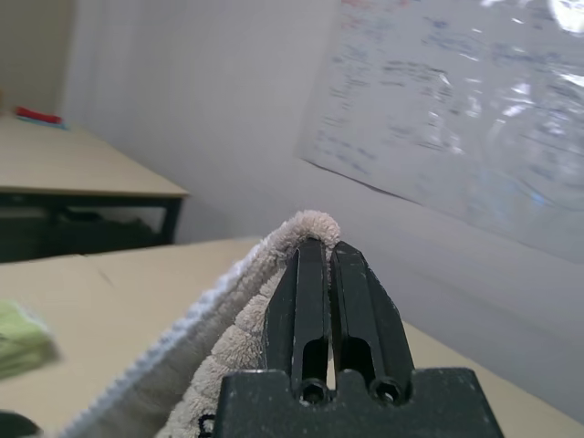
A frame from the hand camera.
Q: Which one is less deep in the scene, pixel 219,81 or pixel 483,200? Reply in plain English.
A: Between pixel 219,81 and pixel 483,200, the one closer to the camera is pixel 483,200.
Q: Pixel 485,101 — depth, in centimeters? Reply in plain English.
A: Pixel 485,101 has a depth from the camera of 119 centimetres.
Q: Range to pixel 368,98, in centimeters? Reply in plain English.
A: Measured from the camera, pixel 368,98 is 140 centimetres away.
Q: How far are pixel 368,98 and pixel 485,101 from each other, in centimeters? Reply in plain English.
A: Pixel 368,98 and pixel 485,101 sit about 41 centimetres from each other.
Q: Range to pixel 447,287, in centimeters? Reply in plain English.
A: Pixel 447,287 is at a depth of 127 centimetres.
